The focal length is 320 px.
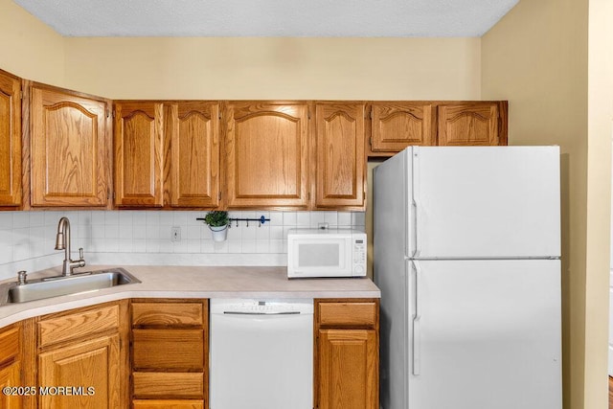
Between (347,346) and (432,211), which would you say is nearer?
(432,211)

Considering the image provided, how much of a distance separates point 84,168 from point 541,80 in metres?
2.76

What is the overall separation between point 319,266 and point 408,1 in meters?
1.75

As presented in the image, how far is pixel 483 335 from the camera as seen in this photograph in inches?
59.1

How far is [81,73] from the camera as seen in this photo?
95.7 inches

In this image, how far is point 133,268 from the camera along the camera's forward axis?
7.75 ft

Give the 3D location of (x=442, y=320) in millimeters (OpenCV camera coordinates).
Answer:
(637, 541, 1501)

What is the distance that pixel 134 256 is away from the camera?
2.45 metres

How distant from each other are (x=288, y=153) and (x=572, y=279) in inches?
66.1

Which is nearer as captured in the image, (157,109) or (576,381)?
(576,381)

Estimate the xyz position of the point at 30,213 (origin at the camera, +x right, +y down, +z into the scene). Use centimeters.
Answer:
(-184, 6, 214)

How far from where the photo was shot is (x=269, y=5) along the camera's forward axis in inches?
80.6

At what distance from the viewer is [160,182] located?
2.11 m

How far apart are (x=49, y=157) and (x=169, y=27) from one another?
3.91ft

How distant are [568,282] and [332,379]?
1.31m

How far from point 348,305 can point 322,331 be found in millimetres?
207

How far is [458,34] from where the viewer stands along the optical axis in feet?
7.83

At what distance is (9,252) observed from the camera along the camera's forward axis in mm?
1985

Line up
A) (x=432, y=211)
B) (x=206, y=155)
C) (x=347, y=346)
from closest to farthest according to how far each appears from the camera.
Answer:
(x=432, y=211)
(x=347, y=346)
(x=206, y=155)

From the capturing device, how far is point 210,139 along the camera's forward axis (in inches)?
83.1

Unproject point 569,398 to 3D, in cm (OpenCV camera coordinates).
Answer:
(130, 96, 159)

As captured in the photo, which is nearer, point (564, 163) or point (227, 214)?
point (564, 163)

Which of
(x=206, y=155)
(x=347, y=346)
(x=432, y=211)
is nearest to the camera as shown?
(x=432, y=211)
